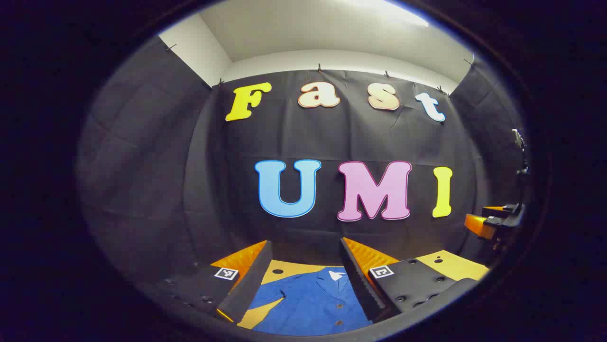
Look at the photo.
Determine whether the spot at <252, 89> is positioned farther from the camera than the spot at <180, 164>. Yes or no?
=> yes
Determine whether the spot at <190, 173> is positioned farther from the camera than the spot at <399, 223>. Yes or no?
=> yes
Roughly how far is the black cloth wall at pixel <332, 142> from the spot at <252, 89> in the actual scene, in centimetres?
=> That's roughly 69.5 cm.
The spot at <399, 223> and the spot at <414, 218>: distance, in centimetres?
=> 8.3 cm
